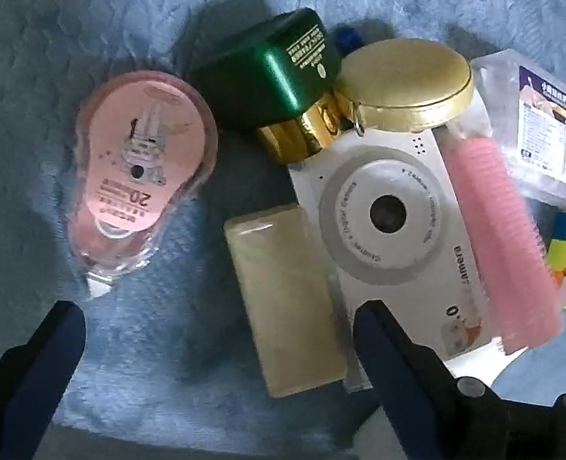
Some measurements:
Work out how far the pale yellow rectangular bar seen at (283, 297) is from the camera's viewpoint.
12.0 cm
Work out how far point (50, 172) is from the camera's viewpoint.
12.3 cm
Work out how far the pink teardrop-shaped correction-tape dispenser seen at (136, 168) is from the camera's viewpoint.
11.8 cm
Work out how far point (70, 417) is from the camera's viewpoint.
13.6 cm
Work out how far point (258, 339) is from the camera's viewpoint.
11.9 cm
